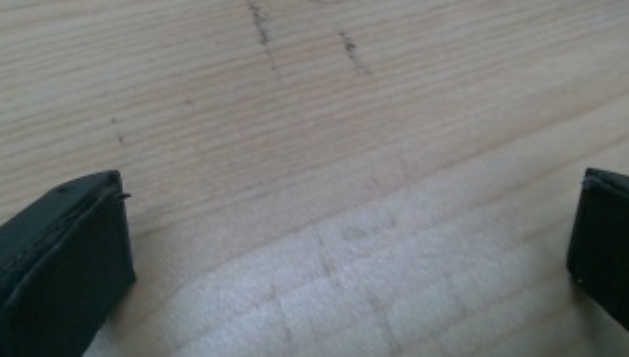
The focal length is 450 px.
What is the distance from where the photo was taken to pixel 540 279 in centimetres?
9.5

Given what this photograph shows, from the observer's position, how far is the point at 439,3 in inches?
5.00

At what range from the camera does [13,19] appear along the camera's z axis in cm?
12.2

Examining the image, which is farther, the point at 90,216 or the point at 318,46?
the point at 318,46

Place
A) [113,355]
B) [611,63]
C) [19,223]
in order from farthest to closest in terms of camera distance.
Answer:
[611,63]
[113,355]
[19,223]

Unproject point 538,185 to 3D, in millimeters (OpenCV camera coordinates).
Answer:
(51, 2, 104)

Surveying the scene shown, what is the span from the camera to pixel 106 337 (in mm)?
88

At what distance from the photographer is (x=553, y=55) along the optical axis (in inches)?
4.72

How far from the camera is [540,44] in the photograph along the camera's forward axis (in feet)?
0.40

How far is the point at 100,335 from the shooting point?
8.8 centimetres

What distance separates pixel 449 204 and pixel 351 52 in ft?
0.15

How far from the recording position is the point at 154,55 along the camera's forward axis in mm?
118

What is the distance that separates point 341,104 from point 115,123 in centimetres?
5.6

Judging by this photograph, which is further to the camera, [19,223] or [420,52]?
[420,52]

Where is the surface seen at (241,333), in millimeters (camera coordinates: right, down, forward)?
(-14, 30, 89)

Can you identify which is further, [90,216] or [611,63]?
[611,63]

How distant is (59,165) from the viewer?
0.10 m

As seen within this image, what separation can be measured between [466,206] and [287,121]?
0.05 meters

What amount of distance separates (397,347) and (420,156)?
0.140 feet

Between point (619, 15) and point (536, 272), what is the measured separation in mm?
82

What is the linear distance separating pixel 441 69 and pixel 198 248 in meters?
0.07

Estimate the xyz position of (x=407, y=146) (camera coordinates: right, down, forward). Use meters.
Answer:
(0.022, -0.008, 0.108)

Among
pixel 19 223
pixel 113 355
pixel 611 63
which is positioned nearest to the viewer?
pixel 19 223
